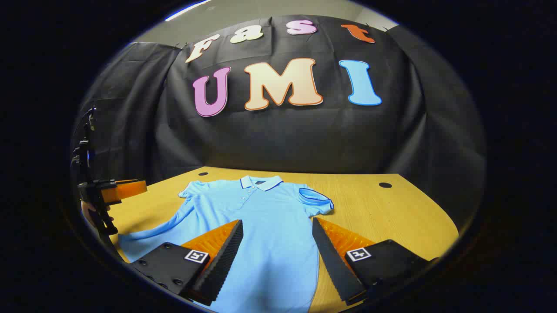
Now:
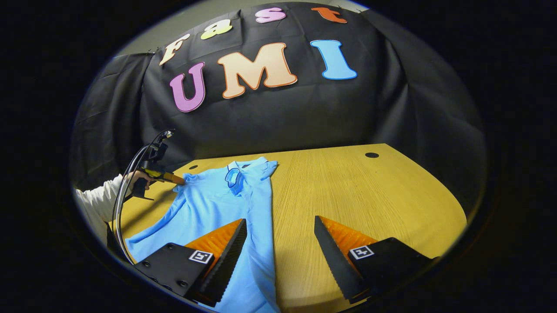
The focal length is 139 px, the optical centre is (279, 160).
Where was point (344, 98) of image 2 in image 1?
[365, 124]
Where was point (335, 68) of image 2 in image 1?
[361, 92]
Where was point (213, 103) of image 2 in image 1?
[233, 113]
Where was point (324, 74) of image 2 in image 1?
[350, 98]
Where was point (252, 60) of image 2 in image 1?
[280, 73]
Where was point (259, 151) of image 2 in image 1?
[272, 169]
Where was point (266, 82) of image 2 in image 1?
[291, 99]
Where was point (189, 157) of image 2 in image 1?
[200, 163]
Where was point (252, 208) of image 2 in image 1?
[265, 228]
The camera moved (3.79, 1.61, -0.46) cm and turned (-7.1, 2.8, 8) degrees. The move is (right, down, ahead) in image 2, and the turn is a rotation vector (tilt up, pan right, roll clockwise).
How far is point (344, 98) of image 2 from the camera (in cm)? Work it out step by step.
Same point in image 1: (365, 124)
Lens distortion: too large to triangulate
Depth ~ 51.4 cm
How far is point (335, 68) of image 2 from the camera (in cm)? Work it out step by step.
Same point in image 1: (361, 92)
Lens distortion: too large to triangulate
Depth ~ 45.8 cm
